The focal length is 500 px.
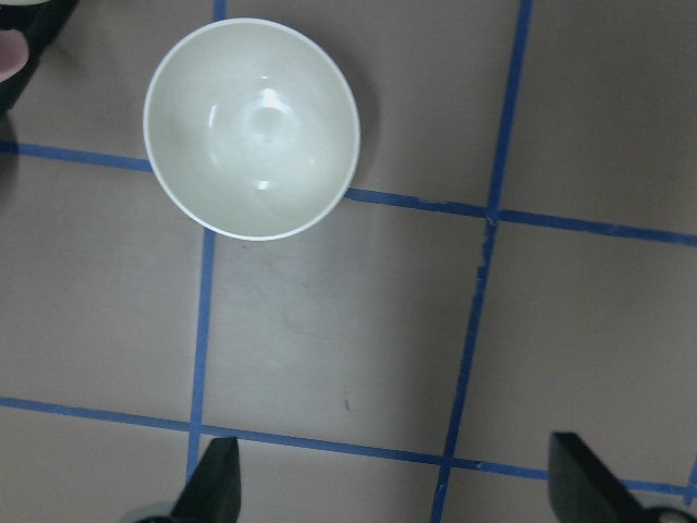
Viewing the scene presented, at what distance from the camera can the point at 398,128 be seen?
16.55 inches

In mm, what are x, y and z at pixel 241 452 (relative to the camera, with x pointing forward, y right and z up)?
(484, -106, -181)

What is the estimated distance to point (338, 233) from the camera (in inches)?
17.32

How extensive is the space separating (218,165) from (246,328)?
0.482 ft

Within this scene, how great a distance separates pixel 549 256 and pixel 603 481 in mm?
350

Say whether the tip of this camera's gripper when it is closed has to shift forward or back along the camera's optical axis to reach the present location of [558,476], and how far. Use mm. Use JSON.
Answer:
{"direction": "back", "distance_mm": 22}

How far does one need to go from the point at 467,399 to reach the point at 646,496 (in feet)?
0.683

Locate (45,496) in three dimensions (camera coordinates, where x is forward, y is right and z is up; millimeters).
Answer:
(496, -303, -230)

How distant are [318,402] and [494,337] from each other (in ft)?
0.570

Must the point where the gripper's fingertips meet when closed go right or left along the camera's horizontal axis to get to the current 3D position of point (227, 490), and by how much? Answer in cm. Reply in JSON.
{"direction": "left", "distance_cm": 4.5}

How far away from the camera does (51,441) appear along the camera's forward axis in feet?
1.585

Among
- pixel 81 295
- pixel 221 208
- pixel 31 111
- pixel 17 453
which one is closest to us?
pixel 221 208

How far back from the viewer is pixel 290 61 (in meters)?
0.376

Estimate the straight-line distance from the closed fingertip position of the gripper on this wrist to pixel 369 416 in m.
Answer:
0.328

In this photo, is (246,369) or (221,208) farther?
(246,369)

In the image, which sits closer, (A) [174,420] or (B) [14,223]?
(B) [14,223]

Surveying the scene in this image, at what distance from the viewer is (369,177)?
16.92 inches

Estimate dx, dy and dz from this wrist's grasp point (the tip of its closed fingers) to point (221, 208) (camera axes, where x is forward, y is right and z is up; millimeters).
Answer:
(231, -113, 100)

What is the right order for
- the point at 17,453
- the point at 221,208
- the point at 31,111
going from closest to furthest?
the point at 221,208 < the point at 31,111 < the point at 17,453

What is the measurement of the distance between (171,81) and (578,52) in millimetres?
316

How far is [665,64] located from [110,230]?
0.483 m

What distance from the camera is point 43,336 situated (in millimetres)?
460

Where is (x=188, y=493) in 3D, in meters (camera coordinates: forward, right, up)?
(0.115, -0.037, -0.052)

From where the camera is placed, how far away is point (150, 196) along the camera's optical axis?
1.421 feet

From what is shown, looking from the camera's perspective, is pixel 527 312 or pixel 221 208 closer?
pixel 221 208

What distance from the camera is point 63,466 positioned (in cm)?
48.9

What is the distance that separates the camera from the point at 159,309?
0.454 meters
